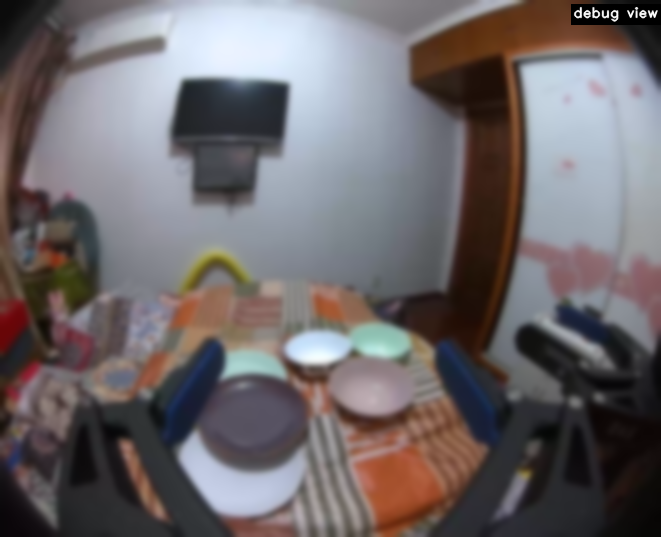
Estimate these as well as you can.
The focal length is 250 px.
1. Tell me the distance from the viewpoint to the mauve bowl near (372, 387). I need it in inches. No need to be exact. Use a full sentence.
The distance from the camera to the mauve bowl near (372, 387) is 18 inches.
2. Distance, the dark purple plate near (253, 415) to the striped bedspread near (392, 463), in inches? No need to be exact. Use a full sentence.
The distance from the dark purple plate near (253, 415) to the striped bedspread near (392, 463) is 10 inches.
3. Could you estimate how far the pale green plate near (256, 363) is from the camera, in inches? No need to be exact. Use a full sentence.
Seen from the camera, the pale green plate near (256, 363) lies at a depth of 21 inches.
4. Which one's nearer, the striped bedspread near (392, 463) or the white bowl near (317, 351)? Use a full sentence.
In the depth comparison of the striped bedspread near (392, 463) and the white bowl near (317, 351), the closer one is the striped bedspread.
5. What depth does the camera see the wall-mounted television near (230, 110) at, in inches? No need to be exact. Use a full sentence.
The wall-mounted television near (230, 110) appears at a camera distance of 50 inches.
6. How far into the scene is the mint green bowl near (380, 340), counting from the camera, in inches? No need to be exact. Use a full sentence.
From the lens, the mint green bowl near (380, 340) is about 24 inches away.
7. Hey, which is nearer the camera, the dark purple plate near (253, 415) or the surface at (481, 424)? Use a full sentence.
Checking the dark purple plate near (253, 415) against the surface at (481, 424), the one with less depth is the surface at (481, 424).
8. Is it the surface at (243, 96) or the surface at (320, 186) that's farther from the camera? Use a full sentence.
Of the surface at (243, 96) and the surface at (320, 186), the one sitting further away is the surface at (320, 186).
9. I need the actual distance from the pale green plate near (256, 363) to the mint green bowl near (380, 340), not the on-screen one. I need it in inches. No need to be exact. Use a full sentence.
In the real scene, the pale green plate near (256, 363) and the mint green bowl near (380, 340) are separated by 12 inches, point to point.
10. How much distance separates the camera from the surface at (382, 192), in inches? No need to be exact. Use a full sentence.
Looking through the camera, the surface at (382, 192) is about 76 inches away.
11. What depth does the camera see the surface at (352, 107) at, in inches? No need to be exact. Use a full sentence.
The surface at (352, 107) has a depth from the camera of 64 inches.
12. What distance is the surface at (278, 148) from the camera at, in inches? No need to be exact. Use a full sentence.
From the viewpoint of this photo, the surface at (278, 148) is 60 inches away.
